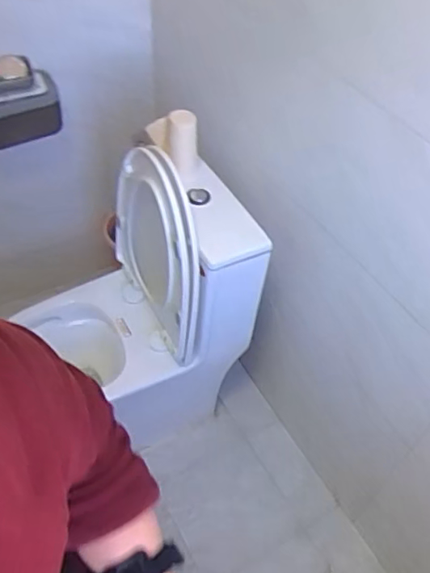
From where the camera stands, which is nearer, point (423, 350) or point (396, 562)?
point (423, 350)

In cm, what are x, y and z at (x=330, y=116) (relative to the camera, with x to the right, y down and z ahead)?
(25.4, -37.2, 115.8)

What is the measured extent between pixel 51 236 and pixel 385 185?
115.4cm

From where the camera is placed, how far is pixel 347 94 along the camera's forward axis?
1.087 meters

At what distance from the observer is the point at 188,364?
4.172 feet

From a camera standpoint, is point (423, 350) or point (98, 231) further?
point (98, 231)

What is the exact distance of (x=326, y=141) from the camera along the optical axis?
1.178 m

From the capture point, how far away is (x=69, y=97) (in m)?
1.403

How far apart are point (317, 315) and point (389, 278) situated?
30.4cm

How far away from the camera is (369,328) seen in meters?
1.143

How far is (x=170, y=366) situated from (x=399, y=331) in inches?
21.44

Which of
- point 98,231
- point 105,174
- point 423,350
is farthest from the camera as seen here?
point 98,231

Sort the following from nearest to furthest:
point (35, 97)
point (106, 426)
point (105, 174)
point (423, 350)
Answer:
point (106, 426), point (423, 350), point (35, 97), point (105, 174)

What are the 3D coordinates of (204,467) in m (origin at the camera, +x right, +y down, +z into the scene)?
(-0.031, 0.525, 1.556)

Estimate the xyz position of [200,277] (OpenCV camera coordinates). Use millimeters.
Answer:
(-31, -20, 1113)

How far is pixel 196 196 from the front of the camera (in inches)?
46.13

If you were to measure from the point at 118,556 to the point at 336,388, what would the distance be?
3.219ft

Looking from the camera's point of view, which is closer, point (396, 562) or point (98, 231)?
point (396, 562)

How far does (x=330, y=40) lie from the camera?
1.111 m

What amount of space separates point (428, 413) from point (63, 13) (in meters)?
1.218

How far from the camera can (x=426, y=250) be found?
35.91 inches

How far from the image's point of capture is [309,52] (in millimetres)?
1189

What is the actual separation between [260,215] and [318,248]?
20.9 cm
